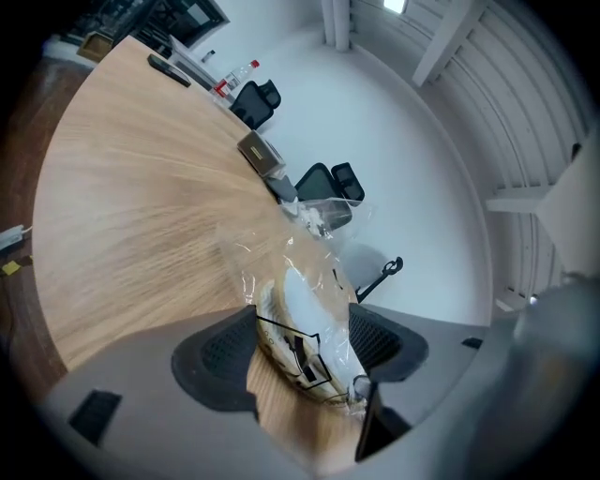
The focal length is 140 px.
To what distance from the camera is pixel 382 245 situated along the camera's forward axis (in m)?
1.486

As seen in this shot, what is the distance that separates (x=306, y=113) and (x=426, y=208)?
1783 mm

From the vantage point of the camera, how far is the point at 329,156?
1428 mm

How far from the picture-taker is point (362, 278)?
160.3cm

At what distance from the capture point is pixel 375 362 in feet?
0.181

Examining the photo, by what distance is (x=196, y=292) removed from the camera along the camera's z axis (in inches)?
3.34

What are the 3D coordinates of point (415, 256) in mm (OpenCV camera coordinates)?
(1353, 220, 1422)

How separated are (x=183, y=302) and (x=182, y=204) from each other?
0.089m

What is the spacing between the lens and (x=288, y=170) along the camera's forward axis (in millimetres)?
1546

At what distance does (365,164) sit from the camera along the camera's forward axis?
4.479ft

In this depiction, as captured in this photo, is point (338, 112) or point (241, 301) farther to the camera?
point (338, 112)

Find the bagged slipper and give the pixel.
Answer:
(305, 314)

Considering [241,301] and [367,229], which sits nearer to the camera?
[241,301]

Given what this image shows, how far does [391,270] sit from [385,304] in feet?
2.304

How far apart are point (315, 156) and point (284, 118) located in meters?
0.652

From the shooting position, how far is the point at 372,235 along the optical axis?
1490 mm

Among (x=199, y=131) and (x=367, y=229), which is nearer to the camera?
(x=199, y=131)

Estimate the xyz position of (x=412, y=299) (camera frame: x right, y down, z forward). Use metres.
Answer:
(1.471, 0.821, 1.516)
